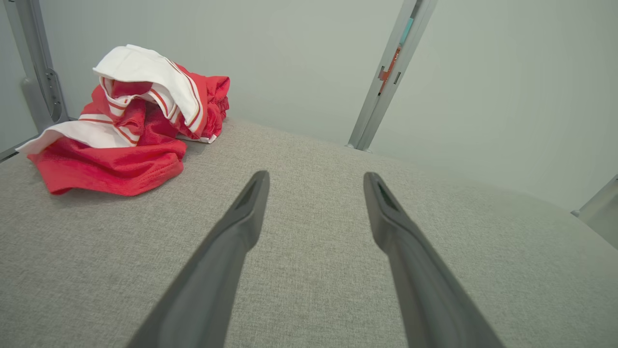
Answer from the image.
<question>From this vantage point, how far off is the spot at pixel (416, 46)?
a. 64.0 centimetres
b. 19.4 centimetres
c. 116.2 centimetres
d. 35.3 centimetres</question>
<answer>a</answer>
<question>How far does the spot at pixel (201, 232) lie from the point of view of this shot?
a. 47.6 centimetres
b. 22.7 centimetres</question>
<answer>b</answer>
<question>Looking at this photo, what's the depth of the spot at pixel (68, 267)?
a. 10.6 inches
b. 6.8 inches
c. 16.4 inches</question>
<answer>b</answer>
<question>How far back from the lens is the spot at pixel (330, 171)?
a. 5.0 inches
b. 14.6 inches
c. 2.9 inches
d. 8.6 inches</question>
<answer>b</answer>
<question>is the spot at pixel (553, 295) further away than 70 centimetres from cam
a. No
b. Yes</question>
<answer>a</answer>
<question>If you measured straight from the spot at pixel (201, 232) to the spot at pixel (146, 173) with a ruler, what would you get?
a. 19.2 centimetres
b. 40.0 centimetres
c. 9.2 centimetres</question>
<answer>c</answer>
